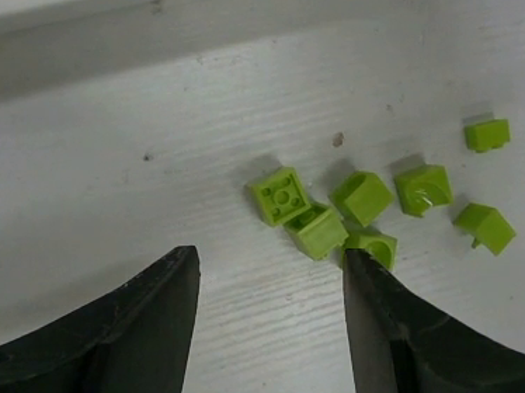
Does nudging the bright green brick located at (482, 221) on its right side, as the camera sees it, move it closer or farther, relative to the short green brick located at (282, 198)? Return JSON. Answer: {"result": "closer"}
To list the short green brick located at (282, 198) ahead of the bright green brick located at (482, 221) when naming things across the image from one edge to the other, which edge, left or right, do you begin at? Return JSON. Answer: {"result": "left"}
